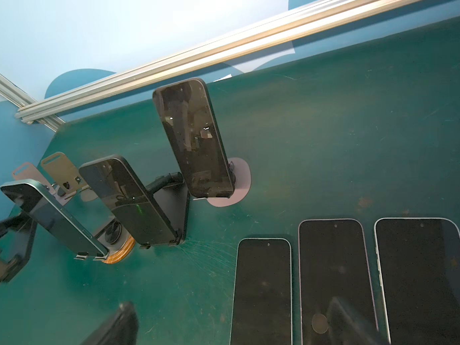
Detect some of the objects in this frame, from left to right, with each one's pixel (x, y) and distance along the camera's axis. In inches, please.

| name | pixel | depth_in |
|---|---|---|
| black smartphone | [33, 198] | 11.1 |
| black smartphone | [112, 178] | 10.8 |
| orange round phone stand | [115, 257] | 15.0 |
| black phone stand | [170, 191] | 15.8 |
| black smartphone | [185, 110] | 10.1 |

